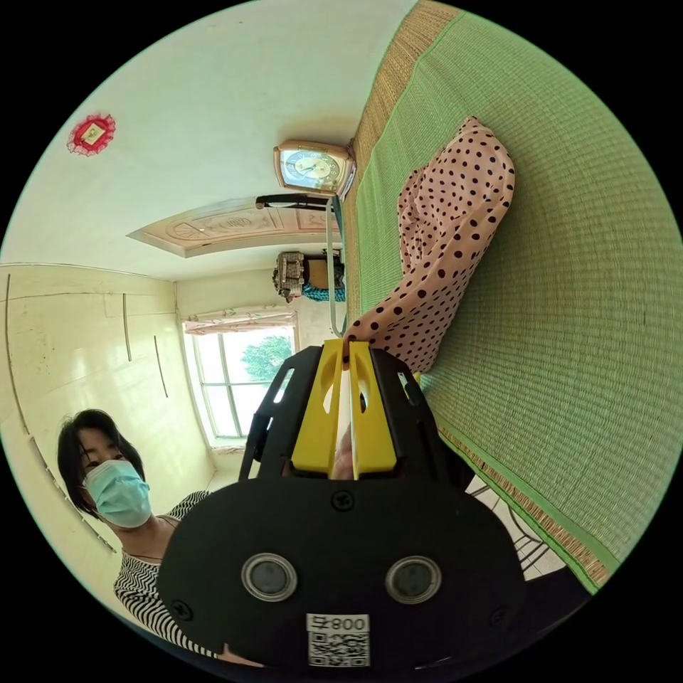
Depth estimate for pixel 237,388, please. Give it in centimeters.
About 345 centimeters from the camera.
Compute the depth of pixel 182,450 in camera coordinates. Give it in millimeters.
Approximately 2597 millimeters.
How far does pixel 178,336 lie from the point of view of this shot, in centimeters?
Maybe 277 centimeters.
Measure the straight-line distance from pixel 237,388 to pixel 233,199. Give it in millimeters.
My estimate is 3309 millimeters.
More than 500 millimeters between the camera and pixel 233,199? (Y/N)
Y
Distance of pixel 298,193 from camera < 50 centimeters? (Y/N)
N
